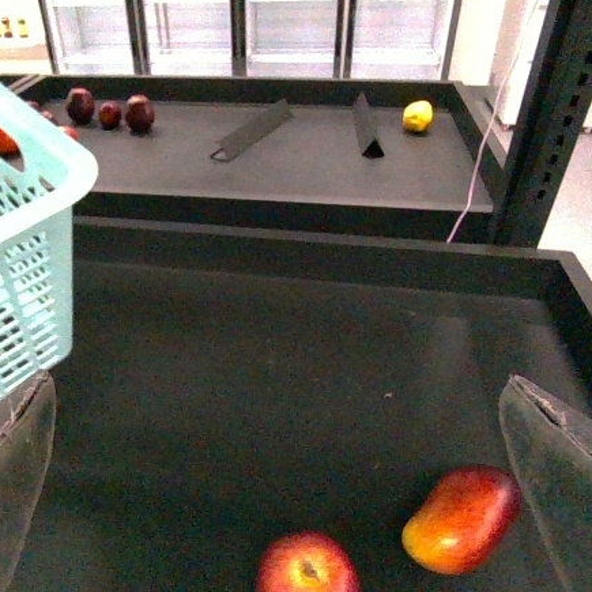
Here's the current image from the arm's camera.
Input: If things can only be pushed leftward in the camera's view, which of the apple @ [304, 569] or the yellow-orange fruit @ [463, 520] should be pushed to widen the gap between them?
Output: The apple
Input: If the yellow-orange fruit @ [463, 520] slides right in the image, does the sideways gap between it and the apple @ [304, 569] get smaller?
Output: No
